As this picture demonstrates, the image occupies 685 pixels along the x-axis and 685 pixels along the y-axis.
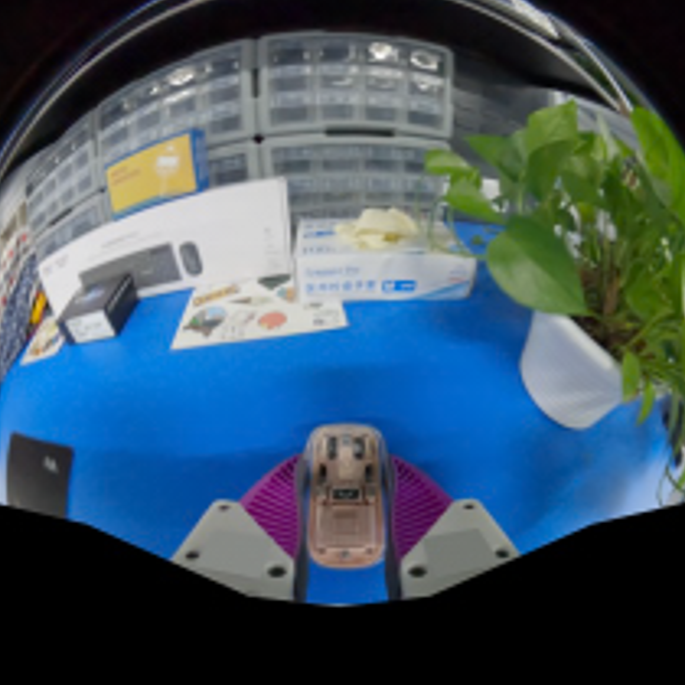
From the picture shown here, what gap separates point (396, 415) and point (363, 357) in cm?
7.3

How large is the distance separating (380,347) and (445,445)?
122mm

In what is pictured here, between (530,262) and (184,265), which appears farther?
(184,265)

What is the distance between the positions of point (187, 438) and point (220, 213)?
0.901ft

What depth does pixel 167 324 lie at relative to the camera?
0.330 m

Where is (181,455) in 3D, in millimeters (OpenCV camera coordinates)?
(-138, 96, 202)

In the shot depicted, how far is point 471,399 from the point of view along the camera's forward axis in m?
0.243

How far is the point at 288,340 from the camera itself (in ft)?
0.991

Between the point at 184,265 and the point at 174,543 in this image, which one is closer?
the point at 174,543

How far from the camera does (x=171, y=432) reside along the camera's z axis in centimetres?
21.7

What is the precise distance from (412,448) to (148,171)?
43.8cm

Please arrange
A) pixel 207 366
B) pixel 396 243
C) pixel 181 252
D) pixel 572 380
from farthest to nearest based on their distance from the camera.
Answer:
pixel 181 252
pixel 396 243
pixel 207 366
pixel 572 380

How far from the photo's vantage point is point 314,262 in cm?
30.9

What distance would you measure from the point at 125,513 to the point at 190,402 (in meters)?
0.133

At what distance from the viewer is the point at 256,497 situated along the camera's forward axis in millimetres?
104

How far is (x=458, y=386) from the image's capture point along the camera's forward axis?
25.6 cm

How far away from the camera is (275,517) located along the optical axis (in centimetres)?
9.2

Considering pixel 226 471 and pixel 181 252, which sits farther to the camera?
pixel 181 252

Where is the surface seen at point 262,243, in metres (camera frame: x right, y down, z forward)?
(-0.107, -0.135, 0.359)

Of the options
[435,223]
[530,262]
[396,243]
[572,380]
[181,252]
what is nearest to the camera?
[530,262]

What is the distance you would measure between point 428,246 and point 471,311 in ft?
0.324

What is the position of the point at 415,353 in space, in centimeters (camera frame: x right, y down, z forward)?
(7.6, 1.1, 28.7)

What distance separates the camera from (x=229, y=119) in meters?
0.276
